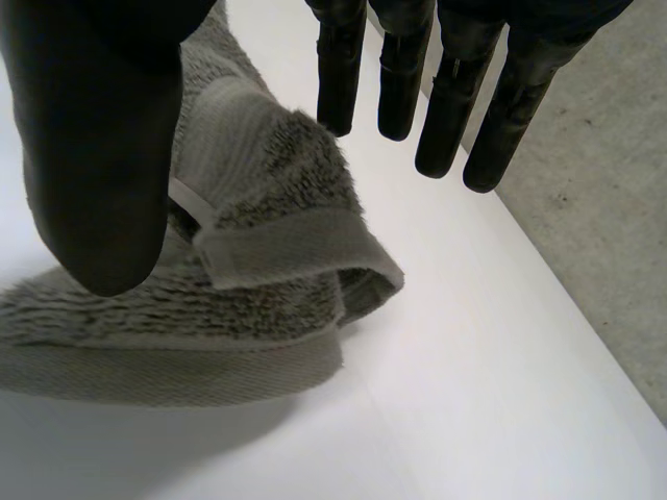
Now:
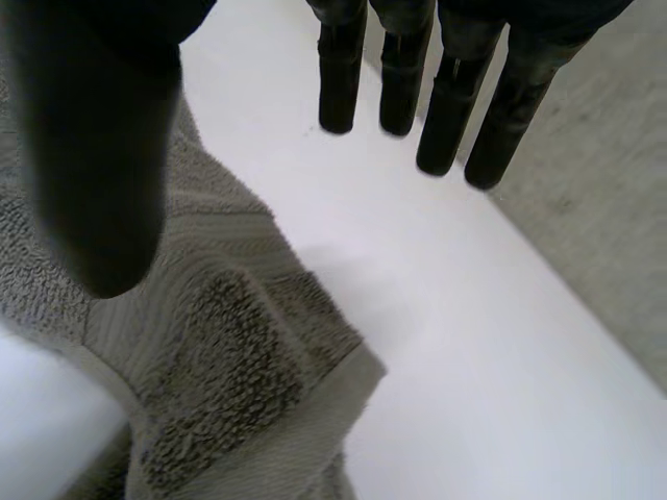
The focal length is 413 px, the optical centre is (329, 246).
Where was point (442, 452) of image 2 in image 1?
[439, 381]
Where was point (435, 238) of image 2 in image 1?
[443, 207]
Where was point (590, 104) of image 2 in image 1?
[597, 108]
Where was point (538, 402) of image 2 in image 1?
[523, 361]
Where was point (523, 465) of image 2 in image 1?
[507, 407]
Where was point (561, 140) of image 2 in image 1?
[566, 139]
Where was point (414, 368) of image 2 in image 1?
[419, 308]
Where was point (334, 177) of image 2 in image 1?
[359, 136]
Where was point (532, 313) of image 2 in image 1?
[523, 289]
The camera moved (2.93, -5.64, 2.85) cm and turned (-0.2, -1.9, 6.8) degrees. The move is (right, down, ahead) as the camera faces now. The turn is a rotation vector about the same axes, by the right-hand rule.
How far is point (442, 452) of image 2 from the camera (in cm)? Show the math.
In image 1: (439, 381)
Lens distortion: small
With the camera's turn undone = (439, 381) rotated by (0.2, 1.9, -6.8) degrees = (469, 366)
Disparity in y = 366 - 452 = -86 px
Pixels from centre = 366 - 246 = 120 px
Depth = (focal length · move down - pixels from centre · move ahead) / disparity = (413 · (-5.64) - 120 · 2.85) / (-86) = (-2329.32 - 342) / (-86) = -2671.32 / (-86) = 31.1 cm
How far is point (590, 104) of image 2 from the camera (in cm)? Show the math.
In image 1: (597, 108)
Lens distortion: small
With the camera's turn undone = (597, 108) rotated by (0.2, 1.9, -6.8) degrees = (598, 71)
Disparity in y = 71 - 104 = -33 px
Pixels from centre = 71 - 246 = -175 px
Depth = (focal length · move down - pixels from centre · move ahead) / disparity = (413 · (-5.64) - (-175) · 2.85) / (-33) = (-2329.32 - (-498.75)) / (-33) = -1830.57 / (-33) = 55.5 cm
